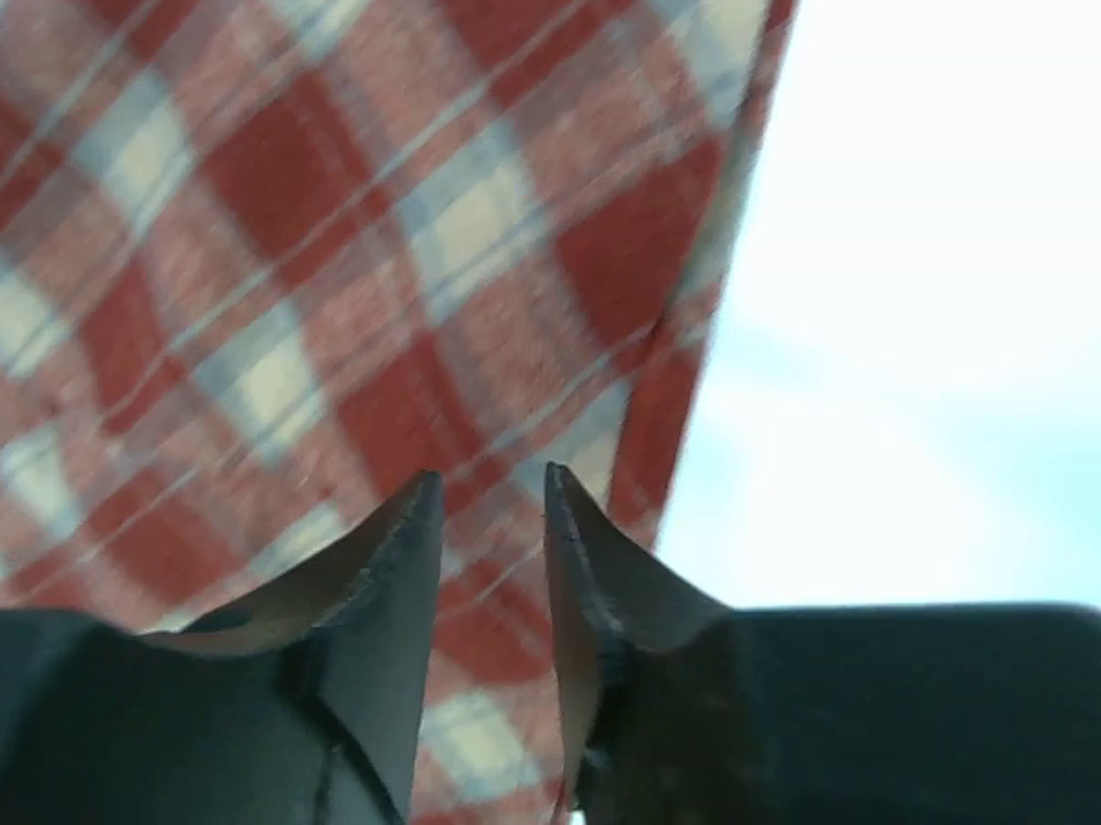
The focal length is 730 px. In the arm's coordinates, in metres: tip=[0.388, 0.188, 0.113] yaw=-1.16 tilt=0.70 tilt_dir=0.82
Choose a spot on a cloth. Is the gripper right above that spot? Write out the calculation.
Cloth: pixel (303, 224)
Where the gripper would land: (581, 394)
Offset right in the picture ≈ -0.091 m
Offset up in the picture ≈ 0.052 m
Picture right, in the arm's axes = (cos(yaw), sin(yaw)) = (cos(-1.16), sin(-1.16)) = (0.399, -0.917)
Picture up, in the arm's axes = (-sin(yaw), cos(yaw)) = (0.917, 0.399)
Move = offset right · picture right + offset up · picture up = -0.091 · (0.399, -0.917) + 0.052 · (0.917, 0.399) = (0.011, 0.104) m
Goal = tip + move = (0.388, 0.188) + (0.011, 0.104) = (0.399, 0.292) m
Length of the move = √(0.011² + 0.104²) = 0.105 m
Lined up (within 0.02 m)? 0.105 ≥ 0.02, so no
